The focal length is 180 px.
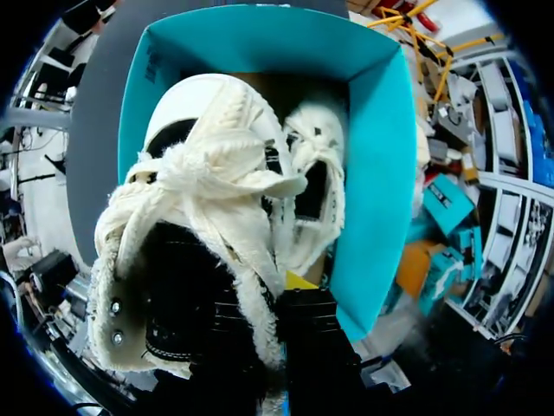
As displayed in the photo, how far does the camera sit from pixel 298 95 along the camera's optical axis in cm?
25.0

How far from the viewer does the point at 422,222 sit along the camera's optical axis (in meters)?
0.99

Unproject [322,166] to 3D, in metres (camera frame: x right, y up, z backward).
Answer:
(0.054, 0.046, -0.211)

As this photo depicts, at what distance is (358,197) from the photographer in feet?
0.79

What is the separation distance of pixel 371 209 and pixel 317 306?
18.0 cm

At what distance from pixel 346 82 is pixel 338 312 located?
0.38m

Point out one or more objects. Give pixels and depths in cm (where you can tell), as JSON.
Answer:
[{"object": "shoebox", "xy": [381, 173], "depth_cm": 19.6}, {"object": "held sneaker", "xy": [209, 173]}]

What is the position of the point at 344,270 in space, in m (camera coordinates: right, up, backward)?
(0.108, -0.104, -0.266)

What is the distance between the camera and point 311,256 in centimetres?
25.0

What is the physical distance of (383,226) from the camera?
19.3cm

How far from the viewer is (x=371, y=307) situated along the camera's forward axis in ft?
0.65

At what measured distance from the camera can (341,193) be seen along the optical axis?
0.20 meters

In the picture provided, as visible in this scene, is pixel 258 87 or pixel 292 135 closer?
pixel 292 135

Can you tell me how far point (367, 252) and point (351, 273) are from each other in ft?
0.17

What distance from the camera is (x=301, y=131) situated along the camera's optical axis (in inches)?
8.43

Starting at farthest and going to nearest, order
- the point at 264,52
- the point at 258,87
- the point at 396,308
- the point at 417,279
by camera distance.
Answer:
the point at 396,308 > the point at 417,279 > the point at 258,87 > the point at 264,52

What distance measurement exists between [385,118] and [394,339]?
6.069 ft
